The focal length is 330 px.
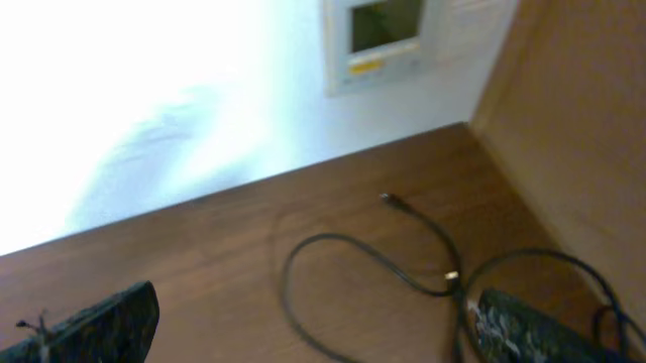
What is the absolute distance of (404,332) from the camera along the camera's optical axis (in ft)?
1.226

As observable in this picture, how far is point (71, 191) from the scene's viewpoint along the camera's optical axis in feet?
1.338

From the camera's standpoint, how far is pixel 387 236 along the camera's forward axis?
0.438 metres

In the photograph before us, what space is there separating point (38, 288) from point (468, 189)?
59.9 cm

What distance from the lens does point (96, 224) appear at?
47.1cm

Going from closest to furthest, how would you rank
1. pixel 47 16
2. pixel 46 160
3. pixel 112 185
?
1. pixel 47 16
2. pixel 46 160
3. pixel 112 185

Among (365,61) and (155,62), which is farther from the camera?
(365,61)

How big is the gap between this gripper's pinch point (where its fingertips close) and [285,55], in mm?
310

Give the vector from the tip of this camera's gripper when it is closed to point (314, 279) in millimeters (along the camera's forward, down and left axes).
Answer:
(317, 89, 7)

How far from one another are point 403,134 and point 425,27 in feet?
0.596

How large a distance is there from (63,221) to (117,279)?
0.115 meters

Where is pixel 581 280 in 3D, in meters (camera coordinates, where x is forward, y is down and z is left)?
(0.392, 0.120, -0.316)

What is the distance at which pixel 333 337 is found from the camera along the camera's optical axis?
0.375 metres

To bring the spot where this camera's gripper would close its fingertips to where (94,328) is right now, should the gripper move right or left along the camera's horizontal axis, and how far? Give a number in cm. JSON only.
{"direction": "left", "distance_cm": 4.7}

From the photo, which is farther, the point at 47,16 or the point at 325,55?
the point at 325,55

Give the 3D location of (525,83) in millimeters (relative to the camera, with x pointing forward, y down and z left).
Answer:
(404, -122, -255)

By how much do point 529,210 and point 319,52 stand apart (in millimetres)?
350

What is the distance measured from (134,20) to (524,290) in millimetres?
499

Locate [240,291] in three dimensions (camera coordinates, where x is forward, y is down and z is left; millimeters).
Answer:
(410, 139, 99)

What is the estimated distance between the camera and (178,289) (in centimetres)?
41.5

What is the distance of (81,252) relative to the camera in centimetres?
45.1

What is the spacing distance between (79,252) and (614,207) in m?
0.652

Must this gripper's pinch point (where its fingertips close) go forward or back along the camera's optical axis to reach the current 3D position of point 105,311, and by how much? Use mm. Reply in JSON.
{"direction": "back", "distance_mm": 22}

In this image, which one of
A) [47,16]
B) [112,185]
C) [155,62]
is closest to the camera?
[47,16]

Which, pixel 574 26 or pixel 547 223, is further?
pixel 547 223

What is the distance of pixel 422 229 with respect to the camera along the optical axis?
44.0 centimetres

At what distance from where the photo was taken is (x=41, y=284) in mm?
429
